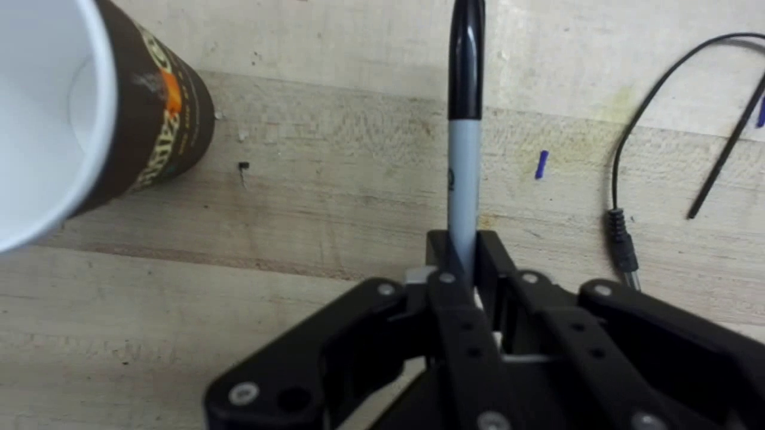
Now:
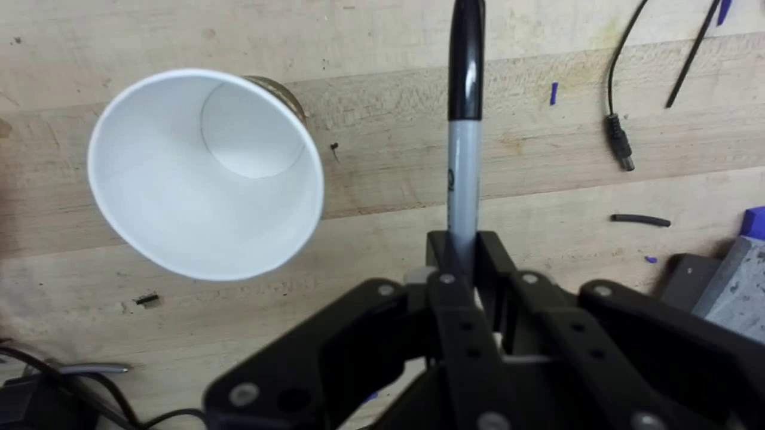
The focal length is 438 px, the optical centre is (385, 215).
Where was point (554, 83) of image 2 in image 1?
[544, 152]
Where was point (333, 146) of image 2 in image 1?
[242, 165]
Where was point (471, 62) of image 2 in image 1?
moved
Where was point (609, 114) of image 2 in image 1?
[612, 209]
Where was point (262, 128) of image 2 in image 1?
hidden
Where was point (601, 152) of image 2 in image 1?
[597, 260]
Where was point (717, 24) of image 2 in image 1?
[756, 125]
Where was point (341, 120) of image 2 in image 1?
[260, 135]
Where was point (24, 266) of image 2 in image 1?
out of view
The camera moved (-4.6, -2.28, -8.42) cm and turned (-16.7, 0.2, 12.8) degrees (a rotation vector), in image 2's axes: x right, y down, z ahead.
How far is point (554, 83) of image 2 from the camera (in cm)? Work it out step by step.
Same point in image 1: (544, 152)
Lens distortion: small
Corrected for the turn = (544, 152) rotated by (16.7, -0.2, -12.8) degrees = (524, -26)
Shift in y = -26 - 83 = -109 px
Pixels from centre = -26 - 215 = -241 px
Depth = (focal length * move down - pixels from centre * move ahead) / shift = (438 * (-2.28) - (-241) * (-8.42)) / (-109) = (-998.64 - 2029.22) / (-109) = -3027.86 / (-109) = 27.8 cm
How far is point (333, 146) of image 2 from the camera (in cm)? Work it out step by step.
Same point in image 1: (242, 165)
Lens distortion: small
Corrected for the turn = (242, 165) rotated by (16.7, -0.2, -12.8) degrees = (207, 65)
Shift in x = 207 - 333 = -126 px
Pixels from centre = 207 - 385 = -178 px
Depth = (focal length * move right - pixels from centre * move ahead) / shift = (438 * (-4.6) - (-178) * (-8.42)) / (-126) = (-2014.8 - 1498.76) / (-126) = -3513.56 / (-126) = 27.9 cm
